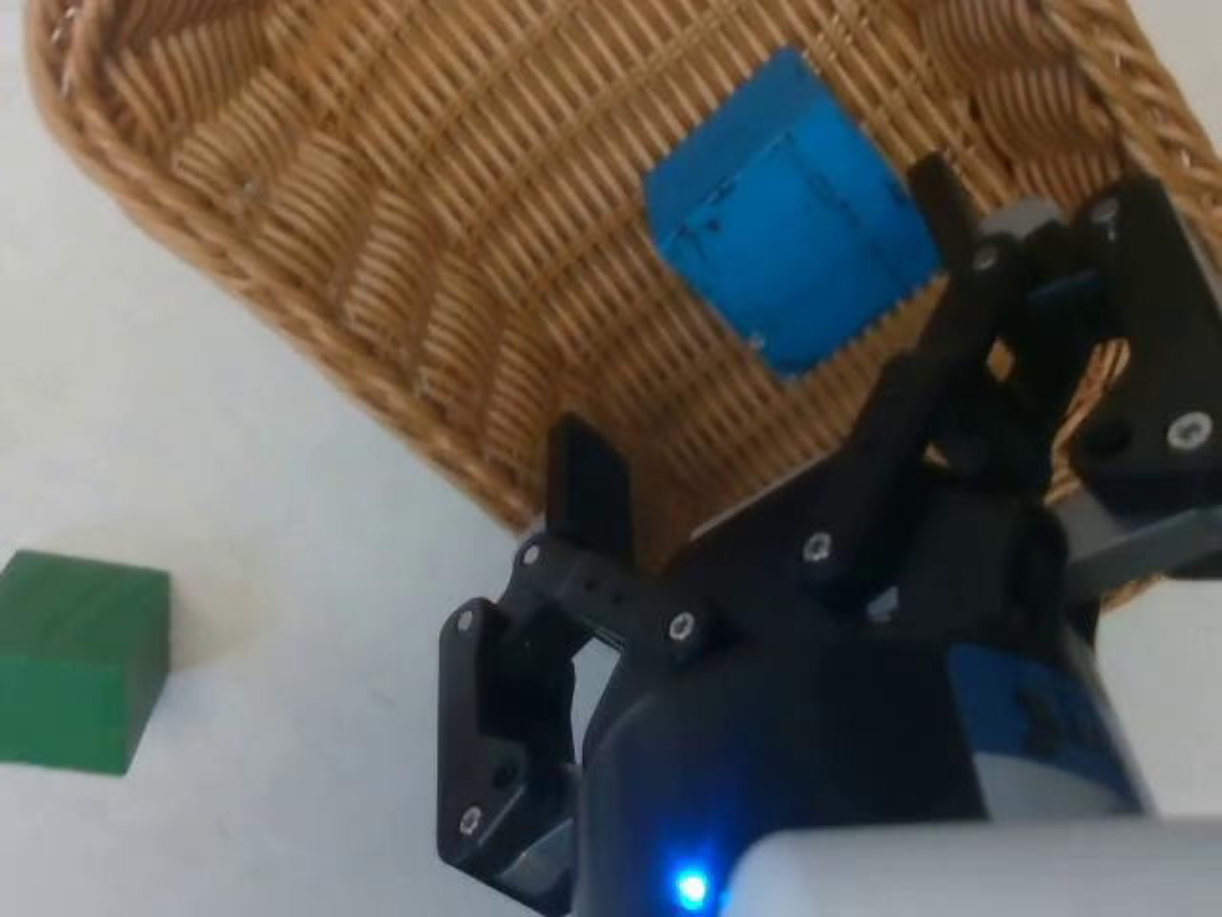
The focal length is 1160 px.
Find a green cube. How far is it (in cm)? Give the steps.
Position in the image: (83, 660)
Opposite edges: (85, 558), (85, 770)
Apparent size = 770 - 558 = 212 px
True size ≈ 6.9 cm
Distance from the camera = focal length · true size / apparent size = 1160 · 6.9 / 212 = 37.8 cm
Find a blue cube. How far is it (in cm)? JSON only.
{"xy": [791, 211], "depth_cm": 26.0}
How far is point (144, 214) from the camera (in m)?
0.256
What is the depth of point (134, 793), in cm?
45.6
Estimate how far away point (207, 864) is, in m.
0.482
